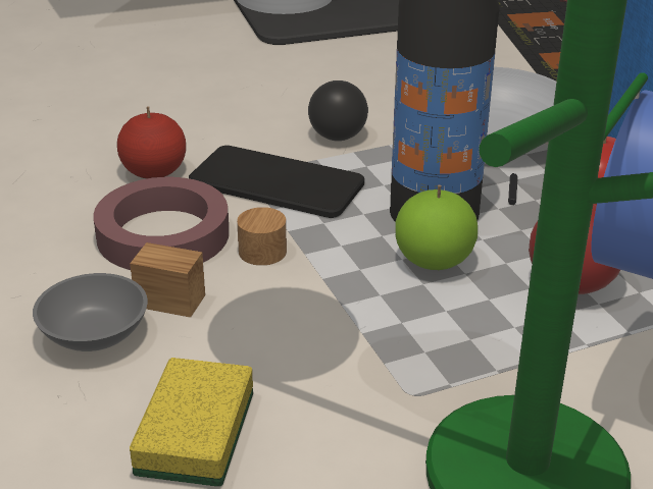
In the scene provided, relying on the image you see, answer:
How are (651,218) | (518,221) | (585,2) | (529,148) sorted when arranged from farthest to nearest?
(518,221), (651,218), (585,2), (529,148)

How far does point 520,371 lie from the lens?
1.997ft

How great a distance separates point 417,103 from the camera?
32.41 inches

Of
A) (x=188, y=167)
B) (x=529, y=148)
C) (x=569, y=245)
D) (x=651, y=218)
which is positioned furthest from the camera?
(x=188, y=167)

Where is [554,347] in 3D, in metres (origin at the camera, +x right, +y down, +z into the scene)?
(0.125, 0.057, 0.587)

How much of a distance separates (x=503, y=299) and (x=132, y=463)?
312mm

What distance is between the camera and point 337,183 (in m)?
0.937

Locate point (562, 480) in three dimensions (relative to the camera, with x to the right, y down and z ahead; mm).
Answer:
(141, 141, 639)

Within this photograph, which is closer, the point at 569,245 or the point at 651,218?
the point at 569,245

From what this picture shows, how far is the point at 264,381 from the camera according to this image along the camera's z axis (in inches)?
28.85

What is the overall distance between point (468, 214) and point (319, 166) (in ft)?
0.624

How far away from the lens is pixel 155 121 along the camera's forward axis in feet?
3.059

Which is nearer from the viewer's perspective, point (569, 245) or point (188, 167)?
point (569, 245)

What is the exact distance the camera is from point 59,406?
0.711m

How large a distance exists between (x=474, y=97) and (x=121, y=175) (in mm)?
335

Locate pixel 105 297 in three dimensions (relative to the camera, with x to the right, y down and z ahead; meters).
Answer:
(-0.163, 0.040, 0.794)

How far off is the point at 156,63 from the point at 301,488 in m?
0.643

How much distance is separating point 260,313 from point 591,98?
36.1 cm

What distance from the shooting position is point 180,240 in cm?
83.3

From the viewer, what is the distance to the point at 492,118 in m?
1.051

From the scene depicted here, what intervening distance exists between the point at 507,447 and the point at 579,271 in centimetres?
14.0

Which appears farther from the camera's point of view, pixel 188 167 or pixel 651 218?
pixel 188 167

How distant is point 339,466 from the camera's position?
0.667m
